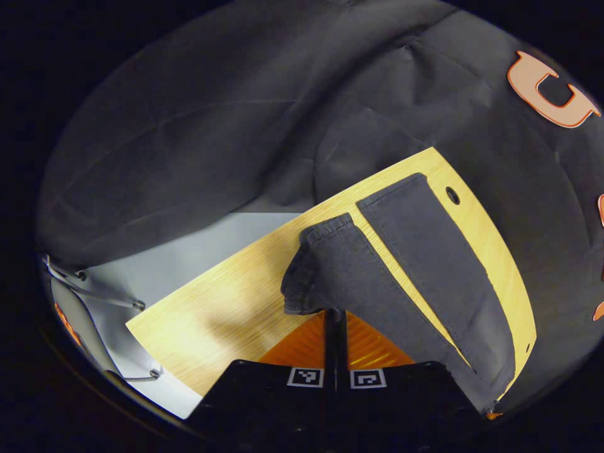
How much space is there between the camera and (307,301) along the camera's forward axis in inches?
8.26

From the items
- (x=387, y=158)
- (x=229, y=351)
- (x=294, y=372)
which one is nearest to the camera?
(x=294, y=372)

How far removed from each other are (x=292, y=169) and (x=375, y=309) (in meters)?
0.734

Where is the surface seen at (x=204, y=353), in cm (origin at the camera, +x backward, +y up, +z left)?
(-16.2, -15.5, 11.7)

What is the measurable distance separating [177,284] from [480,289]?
1175 millimetres

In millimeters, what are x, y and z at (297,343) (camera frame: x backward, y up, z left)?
(-96, -74, 5)

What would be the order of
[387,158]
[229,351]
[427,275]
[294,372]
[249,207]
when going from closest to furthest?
1. [294,372]
2. [229,351]
3. [427,275]
4. [387,158]
5. [249,207]

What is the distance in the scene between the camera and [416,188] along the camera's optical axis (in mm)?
331

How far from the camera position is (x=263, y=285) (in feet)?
0.691

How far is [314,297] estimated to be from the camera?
214mm

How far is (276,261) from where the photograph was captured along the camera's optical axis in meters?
0.225

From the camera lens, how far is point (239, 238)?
100.5 centimetres

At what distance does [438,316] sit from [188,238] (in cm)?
107.2

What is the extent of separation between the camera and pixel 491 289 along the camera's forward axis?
271 millimetres

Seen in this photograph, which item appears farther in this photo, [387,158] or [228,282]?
[387,158]

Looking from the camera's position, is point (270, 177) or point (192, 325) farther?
point (270, 177)

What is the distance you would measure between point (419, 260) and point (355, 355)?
0.243 meters

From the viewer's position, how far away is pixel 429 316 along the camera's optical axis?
0.227 metres

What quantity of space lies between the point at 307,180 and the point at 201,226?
1.920ft

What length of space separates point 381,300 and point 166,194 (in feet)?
2.308

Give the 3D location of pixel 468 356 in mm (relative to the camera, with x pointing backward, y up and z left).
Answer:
(-192, -273, -285)

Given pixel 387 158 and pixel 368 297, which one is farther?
pixel 387 158

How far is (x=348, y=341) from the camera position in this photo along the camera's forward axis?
94 mm
